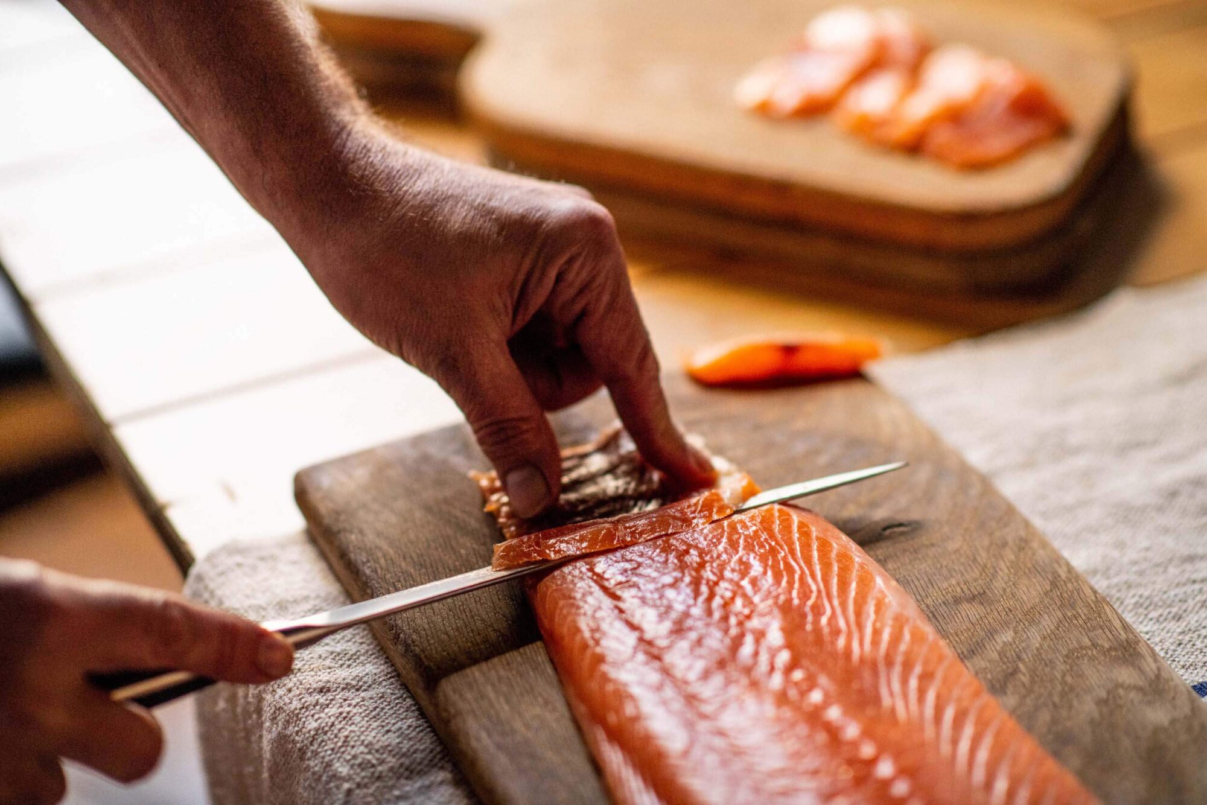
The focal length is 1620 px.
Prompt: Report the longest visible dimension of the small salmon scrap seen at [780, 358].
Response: Roughly 76mm.

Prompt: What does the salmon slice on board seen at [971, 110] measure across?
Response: Roughly 56mm.

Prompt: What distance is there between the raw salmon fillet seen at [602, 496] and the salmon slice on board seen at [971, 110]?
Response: Roughly 296mm.

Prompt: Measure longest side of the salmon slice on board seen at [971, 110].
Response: Roughly 98mm.

